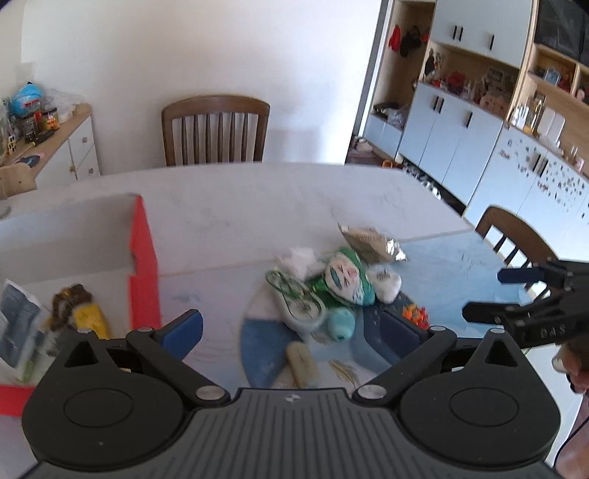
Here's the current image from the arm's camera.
Q: If my eyes are on the teal ball and I'm where the camera is, should I glance left or right to spot the yellow packet located at (90, 319)? Answer in JSON.
A: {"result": "left"}
Q: To bring the yellow packet located at (90, 319) horizontally closer to the teal ball, is moving it rightward in the image the wrong way? Answer in JSON.
A: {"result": "no"}
